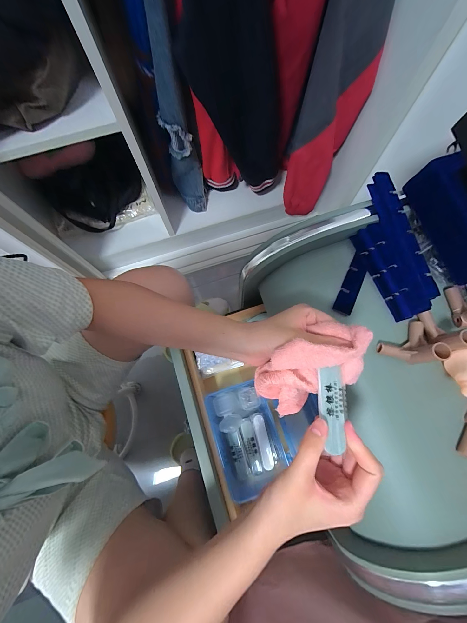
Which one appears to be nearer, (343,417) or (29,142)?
(343,417)

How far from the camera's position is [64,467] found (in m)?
0.238

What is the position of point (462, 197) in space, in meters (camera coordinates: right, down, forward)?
(0.264, -0.132, 0.279)

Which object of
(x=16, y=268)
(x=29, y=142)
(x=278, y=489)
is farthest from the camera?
(x=29, y=142)

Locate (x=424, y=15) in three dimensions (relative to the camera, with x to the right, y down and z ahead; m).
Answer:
(0.304, -0.472, 0.385)

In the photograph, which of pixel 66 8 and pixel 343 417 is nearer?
pixel 343 417

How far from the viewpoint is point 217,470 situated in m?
0.377

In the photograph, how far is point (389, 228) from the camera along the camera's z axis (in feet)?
1.077

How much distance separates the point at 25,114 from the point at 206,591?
691 millimetres

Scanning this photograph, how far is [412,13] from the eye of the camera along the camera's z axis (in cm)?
40.1

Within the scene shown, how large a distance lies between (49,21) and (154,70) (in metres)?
0.165

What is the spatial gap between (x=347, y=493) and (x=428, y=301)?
25.0cm

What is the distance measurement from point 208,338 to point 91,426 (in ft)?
1.158

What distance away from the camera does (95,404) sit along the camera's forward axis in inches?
18.44

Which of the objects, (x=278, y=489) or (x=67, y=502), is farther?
(x=67, y=502)

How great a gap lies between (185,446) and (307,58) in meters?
0.967

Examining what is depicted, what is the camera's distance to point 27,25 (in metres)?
0.329

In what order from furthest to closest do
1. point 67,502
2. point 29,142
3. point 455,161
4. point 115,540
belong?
point 29,142 > point 67,502 > point 115,540 > point 455,161

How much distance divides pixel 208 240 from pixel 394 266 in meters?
0.659

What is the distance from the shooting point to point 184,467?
601mm

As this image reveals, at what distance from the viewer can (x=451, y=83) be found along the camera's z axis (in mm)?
444

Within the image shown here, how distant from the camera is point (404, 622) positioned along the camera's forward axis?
0.261m

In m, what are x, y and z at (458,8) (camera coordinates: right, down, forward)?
(0.326, -0.439, 0.350)
